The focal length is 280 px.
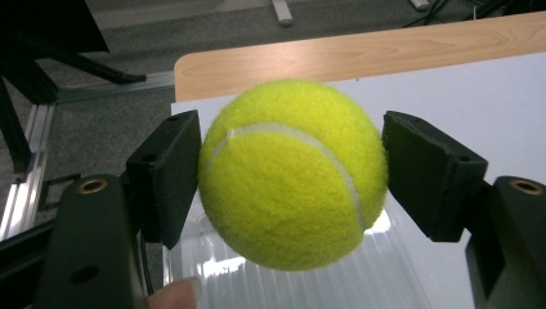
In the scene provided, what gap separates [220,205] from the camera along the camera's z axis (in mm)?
79

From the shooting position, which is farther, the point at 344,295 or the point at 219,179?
the point at 344,295

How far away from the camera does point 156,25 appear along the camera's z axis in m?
1.437

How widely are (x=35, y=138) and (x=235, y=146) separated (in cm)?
127.5

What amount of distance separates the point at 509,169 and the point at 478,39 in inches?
9.31

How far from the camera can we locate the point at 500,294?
0.059 m

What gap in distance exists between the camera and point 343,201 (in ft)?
0.243

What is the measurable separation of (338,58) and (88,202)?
35.1 cm

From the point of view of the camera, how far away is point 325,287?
0.652ft

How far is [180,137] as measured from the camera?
0.285 ft

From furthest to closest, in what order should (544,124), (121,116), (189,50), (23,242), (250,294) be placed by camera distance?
(189,50) → (121,116) → (544,124) → (250,294) → (23,242)

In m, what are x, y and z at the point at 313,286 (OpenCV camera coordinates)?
(0.029, 0.094, 0.199)

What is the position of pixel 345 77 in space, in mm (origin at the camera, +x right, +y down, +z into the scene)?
(90, -95, 346)

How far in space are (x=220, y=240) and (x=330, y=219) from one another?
156mm

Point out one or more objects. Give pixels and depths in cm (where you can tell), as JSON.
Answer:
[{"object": "ribbed clear tray", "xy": [303, 287]}, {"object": "yellow-green tennis ball", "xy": [290, 174], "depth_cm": 7.1}]

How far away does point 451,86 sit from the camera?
31.1 centimetres

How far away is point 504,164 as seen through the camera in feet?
0.854

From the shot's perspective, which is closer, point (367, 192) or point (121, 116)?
point (367, 192)
